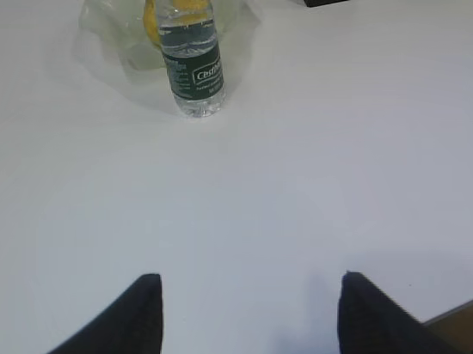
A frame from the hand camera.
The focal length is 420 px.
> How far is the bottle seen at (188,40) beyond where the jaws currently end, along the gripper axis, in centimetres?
Roughly 34.3 centimetres.
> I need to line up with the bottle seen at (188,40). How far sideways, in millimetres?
57 millimetres left.
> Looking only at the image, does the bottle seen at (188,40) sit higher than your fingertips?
Yes.
